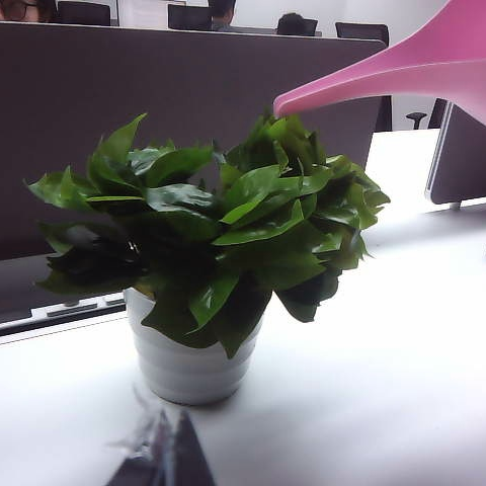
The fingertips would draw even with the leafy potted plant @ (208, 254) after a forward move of 215 millimetres.
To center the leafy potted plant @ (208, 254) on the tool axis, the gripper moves 2 millimetres right and 84 millimetres down.
